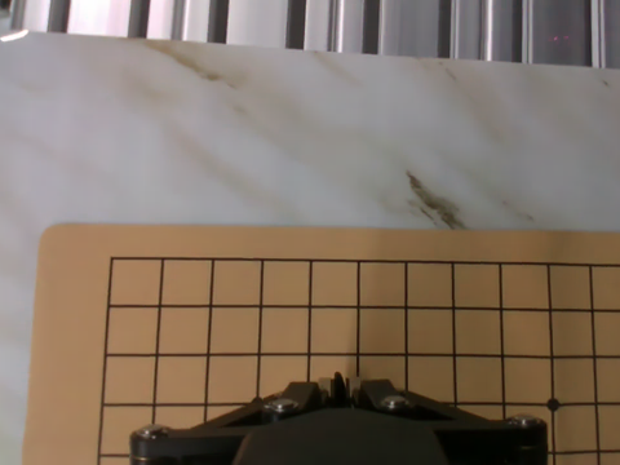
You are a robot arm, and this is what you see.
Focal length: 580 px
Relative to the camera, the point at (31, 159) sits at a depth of 291 millimetres.
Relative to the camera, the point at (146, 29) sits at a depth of 300 millimetres.
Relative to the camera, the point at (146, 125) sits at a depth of 293 millimetres.
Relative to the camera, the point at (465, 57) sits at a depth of 301 millimetres.
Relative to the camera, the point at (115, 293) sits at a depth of 283 millimetres.
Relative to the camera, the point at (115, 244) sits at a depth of 286 millimetres.
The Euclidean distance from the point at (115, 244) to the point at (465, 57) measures 200 millimetres.
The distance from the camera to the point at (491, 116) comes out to 296 millimetres.
